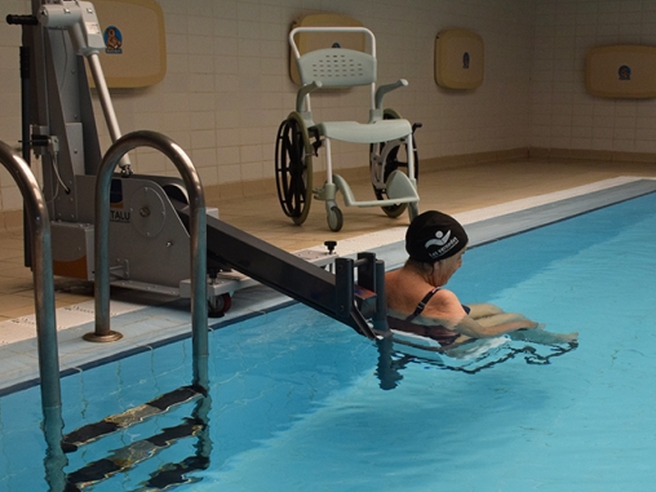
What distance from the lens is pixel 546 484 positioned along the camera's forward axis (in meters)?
2.15

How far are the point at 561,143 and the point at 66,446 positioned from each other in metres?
9.86

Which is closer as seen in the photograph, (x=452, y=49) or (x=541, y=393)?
(x=541, y=393)

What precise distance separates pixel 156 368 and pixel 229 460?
69 centimetres

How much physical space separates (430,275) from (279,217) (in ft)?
10.3

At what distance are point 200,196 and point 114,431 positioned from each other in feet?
2.16

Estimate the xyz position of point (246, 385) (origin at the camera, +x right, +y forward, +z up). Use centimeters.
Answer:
(-25, 282, -42)

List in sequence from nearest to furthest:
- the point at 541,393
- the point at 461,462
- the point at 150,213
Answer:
1. the point at 461,462
2. the point at 541,393
3. the point at 150,213

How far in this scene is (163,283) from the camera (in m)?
3.54

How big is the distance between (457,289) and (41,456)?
2227 mm

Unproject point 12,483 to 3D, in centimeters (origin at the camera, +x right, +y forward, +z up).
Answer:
(-72, 214, -54)

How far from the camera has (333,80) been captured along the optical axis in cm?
594

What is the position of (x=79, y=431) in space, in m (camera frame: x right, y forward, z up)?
(-0.60, 2.25, -0.45)

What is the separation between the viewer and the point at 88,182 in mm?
3743

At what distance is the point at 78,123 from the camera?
12.5 ft

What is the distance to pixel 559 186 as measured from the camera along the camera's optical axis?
26.1ft

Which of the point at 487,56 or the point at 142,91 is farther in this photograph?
the point at 487,56

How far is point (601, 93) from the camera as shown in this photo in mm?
10635

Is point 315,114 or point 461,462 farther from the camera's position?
point 315,114

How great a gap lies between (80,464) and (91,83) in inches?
149

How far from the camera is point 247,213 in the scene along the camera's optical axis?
6250mm

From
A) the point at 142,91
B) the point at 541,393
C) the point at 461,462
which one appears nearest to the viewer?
the point at 461,462

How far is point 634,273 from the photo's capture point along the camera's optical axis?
444cm
